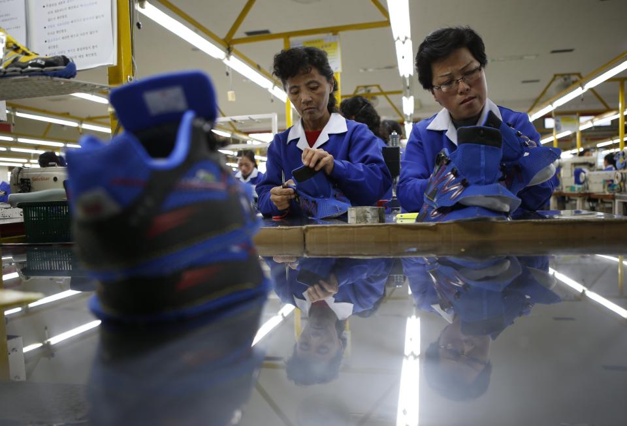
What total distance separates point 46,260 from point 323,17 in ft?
19.8

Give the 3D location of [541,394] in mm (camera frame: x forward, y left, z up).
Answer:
(302, -161, -129)

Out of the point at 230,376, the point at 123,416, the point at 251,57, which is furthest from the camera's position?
the point at 251,57

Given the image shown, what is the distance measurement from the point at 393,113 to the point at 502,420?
14.0 meters

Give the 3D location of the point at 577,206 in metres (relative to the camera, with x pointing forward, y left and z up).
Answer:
(7.54, -4.66, 0.12)

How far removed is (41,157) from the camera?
3828mm

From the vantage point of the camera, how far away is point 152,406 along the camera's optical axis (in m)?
0.28

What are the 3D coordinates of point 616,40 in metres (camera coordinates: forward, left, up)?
(7.55, -5.37, 3.07)

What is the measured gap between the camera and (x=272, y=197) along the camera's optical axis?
178 centimetres

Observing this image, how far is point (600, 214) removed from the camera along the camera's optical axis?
4.39 ft

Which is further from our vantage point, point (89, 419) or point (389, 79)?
point (389, 79)

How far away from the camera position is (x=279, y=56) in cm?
185

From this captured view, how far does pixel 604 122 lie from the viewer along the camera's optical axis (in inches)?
521

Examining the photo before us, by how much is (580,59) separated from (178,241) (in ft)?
33.4

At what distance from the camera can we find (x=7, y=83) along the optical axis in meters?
1.27

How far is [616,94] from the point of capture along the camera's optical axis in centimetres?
1143

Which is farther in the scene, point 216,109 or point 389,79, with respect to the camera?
point 389,79

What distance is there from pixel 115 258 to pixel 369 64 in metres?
8.87

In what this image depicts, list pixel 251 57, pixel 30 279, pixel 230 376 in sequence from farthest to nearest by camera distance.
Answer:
1. pixel 251 57
2. pixel 30 279
3. pixel 230 376

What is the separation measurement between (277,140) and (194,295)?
5.53ft

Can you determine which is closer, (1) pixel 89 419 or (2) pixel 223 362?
(1) pixel 89 419

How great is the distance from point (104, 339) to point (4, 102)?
247 cm

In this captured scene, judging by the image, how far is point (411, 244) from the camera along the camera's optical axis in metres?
1.02
